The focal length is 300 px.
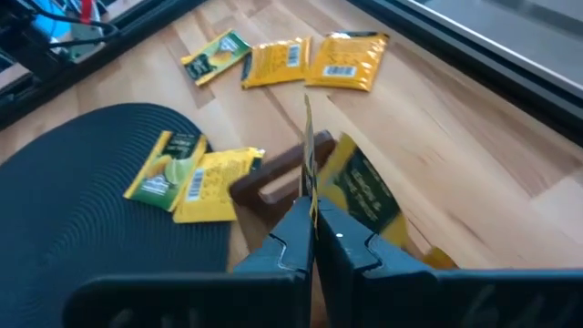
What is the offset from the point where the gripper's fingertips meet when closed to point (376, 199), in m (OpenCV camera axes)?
(0.033, 0.000, 0.037)

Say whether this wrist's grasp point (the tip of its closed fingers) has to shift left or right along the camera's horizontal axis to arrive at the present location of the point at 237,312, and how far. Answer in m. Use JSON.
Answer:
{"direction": "left", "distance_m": 0.017}

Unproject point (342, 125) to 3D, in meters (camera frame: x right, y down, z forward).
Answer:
(0.045, -0.031, 0.251)

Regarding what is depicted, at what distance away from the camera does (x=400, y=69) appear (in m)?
0.263

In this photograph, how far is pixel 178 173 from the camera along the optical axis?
0.874 ft

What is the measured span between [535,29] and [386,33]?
0.117 m

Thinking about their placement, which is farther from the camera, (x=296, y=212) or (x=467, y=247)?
(x=467, y=247)

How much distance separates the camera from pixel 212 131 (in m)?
0.293

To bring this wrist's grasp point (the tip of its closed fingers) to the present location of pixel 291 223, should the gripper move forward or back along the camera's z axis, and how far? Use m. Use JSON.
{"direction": "back", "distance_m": 0.028}

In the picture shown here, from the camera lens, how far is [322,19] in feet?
1.088

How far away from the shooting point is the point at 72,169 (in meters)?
0.327

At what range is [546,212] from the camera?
6.87 inches

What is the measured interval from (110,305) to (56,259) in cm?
31.0

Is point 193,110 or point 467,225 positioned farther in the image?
point 193,110

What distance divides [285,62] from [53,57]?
1.109 feet

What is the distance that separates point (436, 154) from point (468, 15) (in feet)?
0.457

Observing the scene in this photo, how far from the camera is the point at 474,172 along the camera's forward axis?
7.82 inches

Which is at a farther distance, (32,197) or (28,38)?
(28,38)

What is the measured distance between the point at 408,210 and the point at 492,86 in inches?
4.72

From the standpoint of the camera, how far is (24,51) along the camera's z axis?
38.2 centimetres

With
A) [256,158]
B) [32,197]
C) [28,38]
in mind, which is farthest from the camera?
[28,38]

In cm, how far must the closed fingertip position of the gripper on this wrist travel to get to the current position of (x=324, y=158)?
6.6

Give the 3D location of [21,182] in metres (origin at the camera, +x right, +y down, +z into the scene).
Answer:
(-0.314, 0.024, 0.343)

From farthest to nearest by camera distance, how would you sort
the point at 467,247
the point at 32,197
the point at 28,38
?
1. the point at 28,38
2. the point at 32,197
3. the point at 467,247

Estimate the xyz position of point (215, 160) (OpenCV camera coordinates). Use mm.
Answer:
(-65, -1, 263)

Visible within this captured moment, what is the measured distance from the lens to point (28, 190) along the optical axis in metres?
0.331

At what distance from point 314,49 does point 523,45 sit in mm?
177
